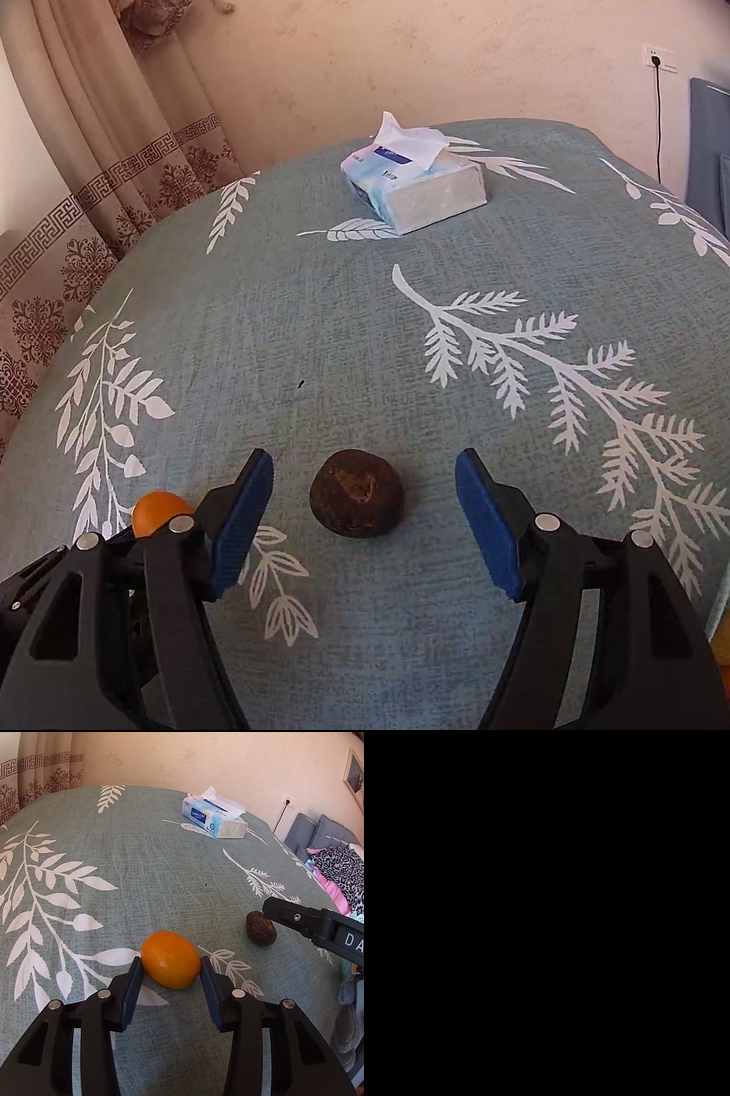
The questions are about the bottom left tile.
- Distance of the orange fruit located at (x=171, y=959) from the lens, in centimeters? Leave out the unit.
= 10.2
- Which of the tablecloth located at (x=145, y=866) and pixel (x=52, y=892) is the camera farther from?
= tablecloth located at (x=145, y=866)
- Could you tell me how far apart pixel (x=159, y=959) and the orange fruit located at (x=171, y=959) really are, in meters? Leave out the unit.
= 0.007
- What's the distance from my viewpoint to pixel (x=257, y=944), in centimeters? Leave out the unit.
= 17.3
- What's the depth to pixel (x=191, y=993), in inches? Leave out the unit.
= 4.9
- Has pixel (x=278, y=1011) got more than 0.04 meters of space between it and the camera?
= Yes
